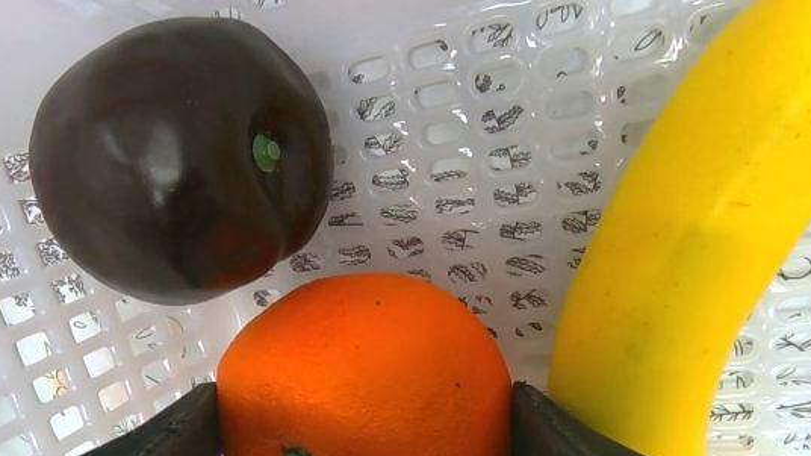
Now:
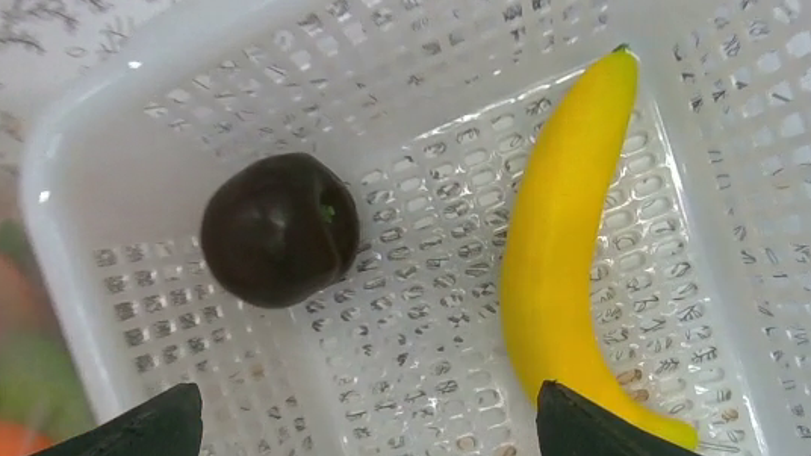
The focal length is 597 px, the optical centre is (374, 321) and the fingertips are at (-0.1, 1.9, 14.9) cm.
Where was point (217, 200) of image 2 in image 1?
[59, 101]
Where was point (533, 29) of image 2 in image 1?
out of view
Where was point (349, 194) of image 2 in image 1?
[320, 107]
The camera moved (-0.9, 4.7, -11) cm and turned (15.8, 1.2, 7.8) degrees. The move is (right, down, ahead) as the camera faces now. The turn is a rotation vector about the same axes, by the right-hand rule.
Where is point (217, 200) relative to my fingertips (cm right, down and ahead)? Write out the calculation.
In image 1: (59, 101)
Lens distortion: small
With the camera's turn undone = (59, 101) rotated by (-15.8, -1.2, -7.8) degrees = (44, 316)
Shift in x = 44 - 217 = -173 px
Pixels from centre = 44 - 374 = -330 px
Depth = (focal length × move right - pixels from centre × move ahead) / shift = (597 × (-0.9) - (-330) × (-11)) / (-173) = (-537.3 - 3630) / (-173) = -4167.3 / (-173) = 24.1 cm
Right of the camera = (x - centre x) × depth / focal length = (217 - 374) × 24.1 / 597 = -6.3 cm
Down from the camera = (y - centre y) × depth / focal length = (200 - 321) × 24.1 / 597 = -4.9 cm
Offset = (right, down, depth) - fingertips = (-6.3, -4.9, 24.1) - (-0.1, 1.9, 14.9) = (-6.2, -6.8, 9.2) cm
If I closed now, would that point be between the fingertips? no
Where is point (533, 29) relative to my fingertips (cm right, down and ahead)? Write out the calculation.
In image 1: out of view, so can't triangulate
Depth by eye ≈ 22.0 cm
Right of the camera = (x - centre x) × depth / focal length = (533 - 374) × 22.0 / 597 = 5.9 cm
Down from the camera = (y - centre y) × depth / focal length = (29 - 321) × 22.0 / 597 = -10.8 cm
Offset = (right, down, depth) - fingertips = (5.9, -10.8, 22.0) - (-0.1, 1.9, 14.9) = (6.0, -12.7, 7.1) cm
If I closed now, would that point be between the fingertips? no
